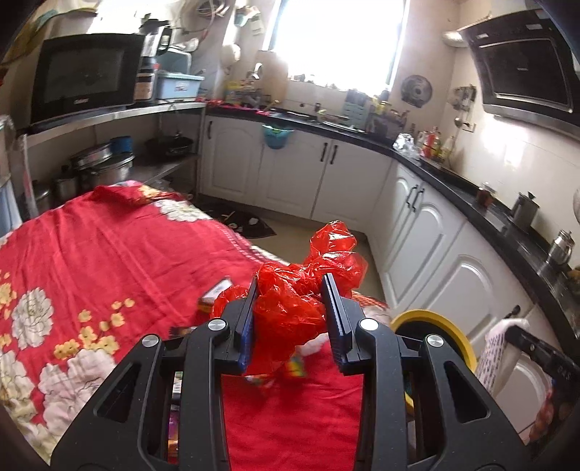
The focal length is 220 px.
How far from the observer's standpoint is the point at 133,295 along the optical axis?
0.253m

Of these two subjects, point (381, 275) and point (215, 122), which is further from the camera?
point (215, 122)

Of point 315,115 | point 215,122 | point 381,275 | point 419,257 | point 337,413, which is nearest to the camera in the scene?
point 337,413

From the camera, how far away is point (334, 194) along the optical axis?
1.454m

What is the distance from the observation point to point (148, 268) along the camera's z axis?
0.992ft

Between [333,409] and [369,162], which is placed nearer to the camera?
[333,409]

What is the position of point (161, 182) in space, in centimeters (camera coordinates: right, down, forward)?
(-68.9, -26.1, 104.0)

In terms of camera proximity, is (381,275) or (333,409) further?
(381,275)

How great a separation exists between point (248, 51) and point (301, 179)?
4.095ft

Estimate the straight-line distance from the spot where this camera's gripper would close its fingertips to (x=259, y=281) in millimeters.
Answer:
25

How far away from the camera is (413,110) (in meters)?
1.499

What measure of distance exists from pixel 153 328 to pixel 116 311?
6.4 centimetres

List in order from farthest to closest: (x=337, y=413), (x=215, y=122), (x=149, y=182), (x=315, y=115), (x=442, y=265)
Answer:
(x=315, y=115) > (x=215, y=122) > (x=149, y=182) > (x=442, y=265) > (x=337, y=413)

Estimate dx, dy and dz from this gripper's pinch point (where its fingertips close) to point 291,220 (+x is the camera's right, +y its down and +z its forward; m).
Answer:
(0.013, -0.105, 1.466)

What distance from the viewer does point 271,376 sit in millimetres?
214

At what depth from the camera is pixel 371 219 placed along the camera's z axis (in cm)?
150.4

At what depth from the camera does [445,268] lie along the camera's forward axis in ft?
2.076

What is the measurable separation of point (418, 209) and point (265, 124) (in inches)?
38.35

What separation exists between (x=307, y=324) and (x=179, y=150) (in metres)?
1.351

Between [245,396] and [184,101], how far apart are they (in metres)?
1.398

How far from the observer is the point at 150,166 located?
102.2cm

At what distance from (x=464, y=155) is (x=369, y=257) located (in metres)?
1.065

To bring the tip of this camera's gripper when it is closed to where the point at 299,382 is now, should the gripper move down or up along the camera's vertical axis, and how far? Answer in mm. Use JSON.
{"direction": "down", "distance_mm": 145}

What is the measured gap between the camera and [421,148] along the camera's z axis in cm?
135.6

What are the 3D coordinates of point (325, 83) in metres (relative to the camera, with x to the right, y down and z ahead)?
(0.295, -1.237, 1.569)

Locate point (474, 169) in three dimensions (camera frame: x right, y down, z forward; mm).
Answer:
(1244, -412, 1086)

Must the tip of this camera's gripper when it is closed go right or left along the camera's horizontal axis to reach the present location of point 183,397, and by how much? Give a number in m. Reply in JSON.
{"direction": "left", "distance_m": 0.029}
